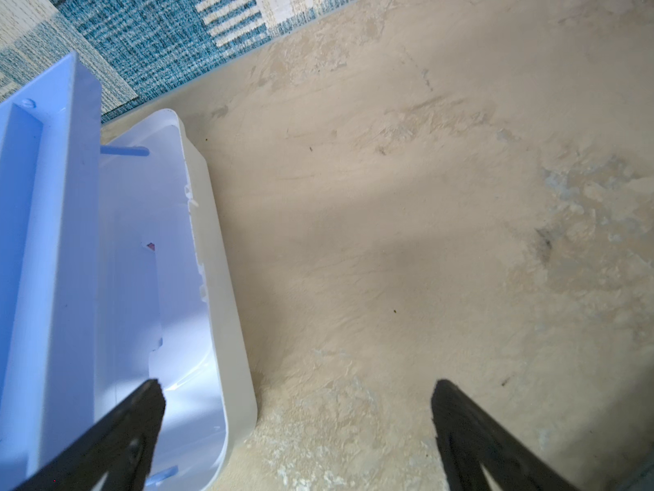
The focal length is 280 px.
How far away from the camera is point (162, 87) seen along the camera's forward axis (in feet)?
1.22

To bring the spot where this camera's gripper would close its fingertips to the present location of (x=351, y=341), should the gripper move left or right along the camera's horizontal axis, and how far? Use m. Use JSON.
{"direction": "right", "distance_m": 0.027}

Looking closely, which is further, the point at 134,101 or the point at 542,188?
the point at 134,101

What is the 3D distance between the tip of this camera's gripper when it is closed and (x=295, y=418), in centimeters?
10.8

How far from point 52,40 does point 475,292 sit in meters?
0.51

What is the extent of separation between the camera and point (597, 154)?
0.20 m

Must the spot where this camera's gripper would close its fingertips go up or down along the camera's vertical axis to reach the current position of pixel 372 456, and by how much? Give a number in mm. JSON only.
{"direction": "down", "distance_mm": 68}

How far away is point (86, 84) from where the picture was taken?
169mm

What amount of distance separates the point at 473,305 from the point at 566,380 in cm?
5.3

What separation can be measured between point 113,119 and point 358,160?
40.1cm

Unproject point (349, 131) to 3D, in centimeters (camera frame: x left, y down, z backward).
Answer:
(-1.9, -9.5, -24.9)

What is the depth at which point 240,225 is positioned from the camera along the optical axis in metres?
0.24

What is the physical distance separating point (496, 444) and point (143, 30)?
46.2 cm

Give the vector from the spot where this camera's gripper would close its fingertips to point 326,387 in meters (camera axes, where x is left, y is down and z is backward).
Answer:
(-0.010, 0.039, -0.093)

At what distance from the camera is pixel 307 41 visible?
302mm

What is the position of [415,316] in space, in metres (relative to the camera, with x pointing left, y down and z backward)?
(-0.057, 0.043, -0.189)

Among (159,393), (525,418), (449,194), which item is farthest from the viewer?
(449,194)

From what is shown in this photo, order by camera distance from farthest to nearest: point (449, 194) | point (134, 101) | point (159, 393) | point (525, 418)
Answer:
point (134, 101), point (449, 194), point (525, 418), point (159, 393)

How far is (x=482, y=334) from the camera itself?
17.8cm

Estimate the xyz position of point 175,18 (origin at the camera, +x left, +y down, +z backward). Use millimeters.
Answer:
(183, -256, -311)

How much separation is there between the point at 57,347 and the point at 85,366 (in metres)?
0.01

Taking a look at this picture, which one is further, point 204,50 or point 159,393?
point 204,50

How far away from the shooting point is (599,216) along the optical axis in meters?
0.18

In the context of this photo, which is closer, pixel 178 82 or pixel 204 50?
pixel 204 50

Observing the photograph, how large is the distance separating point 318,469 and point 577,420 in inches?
5.59

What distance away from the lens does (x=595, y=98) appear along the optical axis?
208mm

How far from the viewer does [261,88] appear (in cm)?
29.7
